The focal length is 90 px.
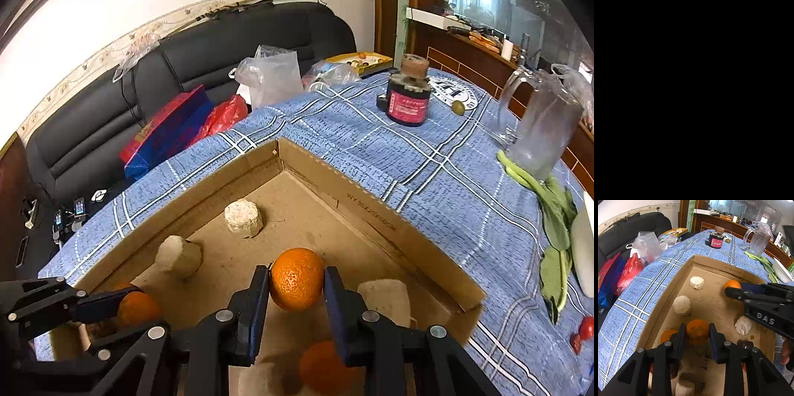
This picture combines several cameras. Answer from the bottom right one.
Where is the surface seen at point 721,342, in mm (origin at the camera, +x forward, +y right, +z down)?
(74, 23, 40)

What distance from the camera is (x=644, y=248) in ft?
1.55

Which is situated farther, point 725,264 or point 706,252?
point 706,252

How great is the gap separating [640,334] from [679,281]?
0.12 m

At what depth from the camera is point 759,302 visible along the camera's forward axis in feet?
0.26

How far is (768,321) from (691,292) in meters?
0.15

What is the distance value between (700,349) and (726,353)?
7.5 centimetres

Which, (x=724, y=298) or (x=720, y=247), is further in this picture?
(x=720, y=247)

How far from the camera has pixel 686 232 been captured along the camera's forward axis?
0.94 meters

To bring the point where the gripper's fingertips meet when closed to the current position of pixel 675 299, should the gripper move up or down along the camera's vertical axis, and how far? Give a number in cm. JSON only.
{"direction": "up", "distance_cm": 3.7}

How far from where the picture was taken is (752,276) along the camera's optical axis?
0.642ft

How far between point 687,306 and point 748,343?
0.382 feet

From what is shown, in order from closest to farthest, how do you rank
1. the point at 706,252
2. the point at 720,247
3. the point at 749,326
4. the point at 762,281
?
the point at 749,326 → the point at 762,281 → the point at 706,252 → the point at 720,247

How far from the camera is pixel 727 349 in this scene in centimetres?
6.4

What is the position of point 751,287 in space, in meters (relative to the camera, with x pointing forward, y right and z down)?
(0.144, 0.098, -0.020)

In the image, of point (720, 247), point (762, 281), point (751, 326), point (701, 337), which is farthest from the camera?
point (720, 247)

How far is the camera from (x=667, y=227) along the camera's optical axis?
34.57 inches

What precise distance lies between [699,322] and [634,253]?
2.504ft

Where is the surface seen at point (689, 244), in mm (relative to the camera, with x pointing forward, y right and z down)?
(288, -26, -187)

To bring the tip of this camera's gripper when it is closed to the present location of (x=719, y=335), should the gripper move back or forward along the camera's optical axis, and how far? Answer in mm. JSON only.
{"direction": "back", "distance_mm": 43}

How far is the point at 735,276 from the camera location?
0.711 ft

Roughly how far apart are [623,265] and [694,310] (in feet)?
1.92

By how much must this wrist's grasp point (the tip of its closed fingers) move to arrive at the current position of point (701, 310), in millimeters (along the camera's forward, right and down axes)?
(37, 8, -18)

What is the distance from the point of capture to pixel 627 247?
21.88 inches

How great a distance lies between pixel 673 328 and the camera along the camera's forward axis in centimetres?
14.2

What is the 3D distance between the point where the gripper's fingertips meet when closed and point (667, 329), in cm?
5.2

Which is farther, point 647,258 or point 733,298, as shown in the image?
point 647,258
